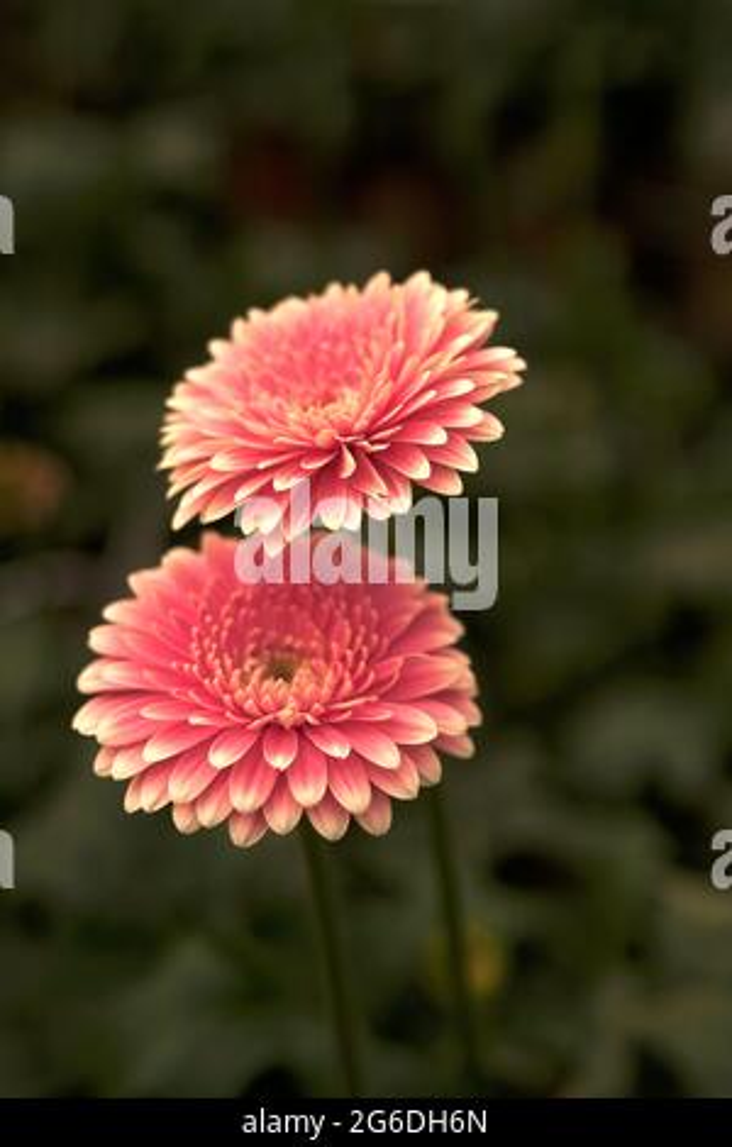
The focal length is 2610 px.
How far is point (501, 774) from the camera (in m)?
0.935
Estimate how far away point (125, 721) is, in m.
0.641
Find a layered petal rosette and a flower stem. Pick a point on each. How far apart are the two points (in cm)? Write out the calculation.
Layered petal rosette: pixel (274, 696), depth ≈ 63.2 cm
Flower stem: pixel (455, 938), depth ≈ 71.1 cm
Gap across the image ≈ 8.4 cm
Depth gap = 71.1 − 63.2 = 7.9 cm
Straight-line distance = √(gap across the image² + depth gap²) = √(8.4² + 7.9²) = 11.5 cm
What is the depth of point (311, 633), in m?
0.661
